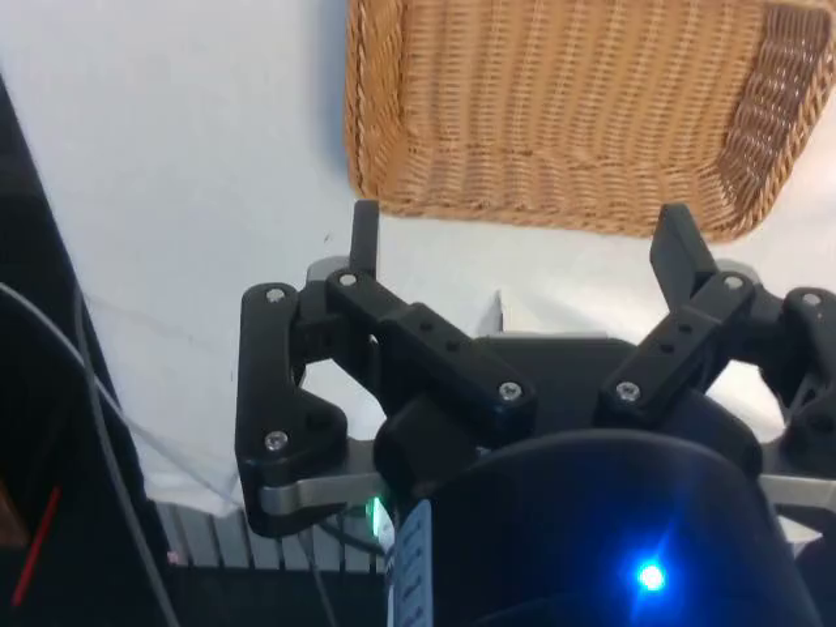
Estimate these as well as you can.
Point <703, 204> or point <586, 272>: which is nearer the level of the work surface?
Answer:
It's point <586, 272>.
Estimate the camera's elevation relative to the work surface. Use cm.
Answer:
The camera is at 51.4 cm.
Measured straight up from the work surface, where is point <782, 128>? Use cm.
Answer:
It's 4.7 cm up.
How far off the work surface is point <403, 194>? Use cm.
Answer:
Its height is 4.1 cm.
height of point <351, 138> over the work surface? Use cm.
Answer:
Its height is 5.8 cm.
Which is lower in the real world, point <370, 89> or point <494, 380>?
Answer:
Point <370, 89> is lower.
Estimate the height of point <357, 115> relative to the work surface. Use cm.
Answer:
It's 5.9 cm up.
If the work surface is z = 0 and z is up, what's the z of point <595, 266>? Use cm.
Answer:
Its height is 0.0 cm.
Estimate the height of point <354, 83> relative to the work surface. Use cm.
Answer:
Its height is 6.0 cm.
